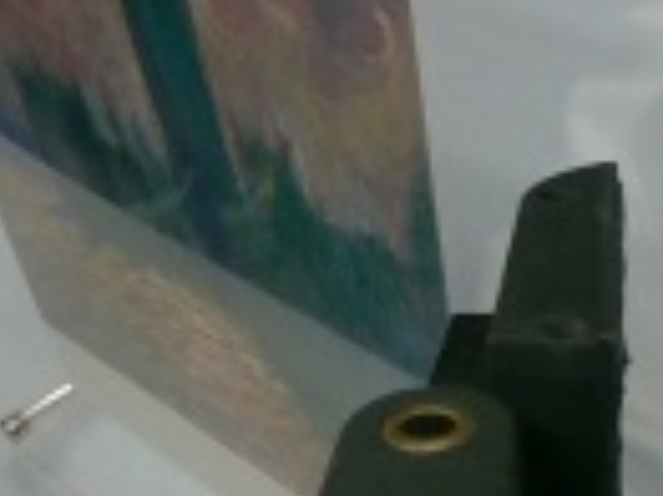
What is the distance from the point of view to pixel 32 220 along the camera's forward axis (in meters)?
0.25

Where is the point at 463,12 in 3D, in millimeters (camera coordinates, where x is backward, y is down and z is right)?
(-106, -23, 13)

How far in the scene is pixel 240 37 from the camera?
0.15 metres

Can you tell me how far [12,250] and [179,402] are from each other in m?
0.05

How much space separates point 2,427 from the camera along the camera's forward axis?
1.172 feet

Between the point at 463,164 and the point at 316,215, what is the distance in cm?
4.7

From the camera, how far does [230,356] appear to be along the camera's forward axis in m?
0.21

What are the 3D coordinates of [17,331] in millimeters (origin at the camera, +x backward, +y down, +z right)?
(-291, 19, -71)

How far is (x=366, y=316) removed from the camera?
16.8 cm

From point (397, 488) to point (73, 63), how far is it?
0.489 ft

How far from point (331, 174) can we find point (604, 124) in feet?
0.21

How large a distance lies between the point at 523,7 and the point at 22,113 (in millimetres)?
147

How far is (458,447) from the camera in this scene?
0.07 meters

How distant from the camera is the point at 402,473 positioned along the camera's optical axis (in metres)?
0.07

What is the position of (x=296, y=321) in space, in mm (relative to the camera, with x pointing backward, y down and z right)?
(-186, 12, -5)

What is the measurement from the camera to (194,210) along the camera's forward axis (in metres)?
0.19

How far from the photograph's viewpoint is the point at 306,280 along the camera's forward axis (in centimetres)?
17.6

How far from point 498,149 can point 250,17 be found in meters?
0.05
